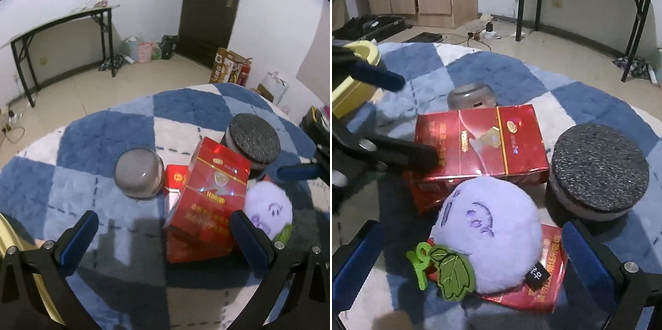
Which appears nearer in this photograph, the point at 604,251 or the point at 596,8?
the point at 604,251

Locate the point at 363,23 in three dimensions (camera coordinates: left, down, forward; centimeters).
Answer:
(117.8, -129.6, 136.9)

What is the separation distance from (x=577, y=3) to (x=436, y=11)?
122.9cm

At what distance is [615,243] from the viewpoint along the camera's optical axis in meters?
0.173

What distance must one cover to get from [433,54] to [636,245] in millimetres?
423

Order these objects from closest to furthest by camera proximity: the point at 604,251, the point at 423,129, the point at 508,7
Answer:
the point at 604,251 < the point at 423,129 < the point at 508,7

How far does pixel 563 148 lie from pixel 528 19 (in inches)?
77.50

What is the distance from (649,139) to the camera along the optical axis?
0.242 meters

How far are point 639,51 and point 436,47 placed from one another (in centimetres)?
184.6

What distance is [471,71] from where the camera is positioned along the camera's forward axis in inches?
12.44

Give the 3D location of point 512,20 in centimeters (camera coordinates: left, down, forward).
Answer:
(-18.5, -133.7, 169.2)

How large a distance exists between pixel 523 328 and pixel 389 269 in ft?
0.395

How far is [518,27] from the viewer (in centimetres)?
138.5

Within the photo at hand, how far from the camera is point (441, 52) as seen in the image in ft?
1.158

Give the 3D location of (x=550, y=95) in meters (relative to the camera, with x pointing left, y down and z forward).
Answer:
(-0.076, -0.096, 0.283)

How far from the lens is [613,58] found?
1.484 m

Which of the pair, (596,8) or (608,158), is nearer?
(608,158)

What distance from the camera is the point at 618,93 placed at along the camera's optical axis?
1184 millimetres

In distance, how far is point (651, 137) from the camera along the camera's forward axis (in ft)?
0.802

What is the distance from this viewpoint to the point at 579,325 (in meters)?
0.128

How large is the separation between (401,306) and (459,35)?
177.6 cm

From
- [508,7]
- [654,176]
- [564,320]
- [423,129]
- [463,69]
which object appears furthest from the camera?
[508,7]

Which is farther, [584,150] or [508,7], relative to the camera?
[508,7]
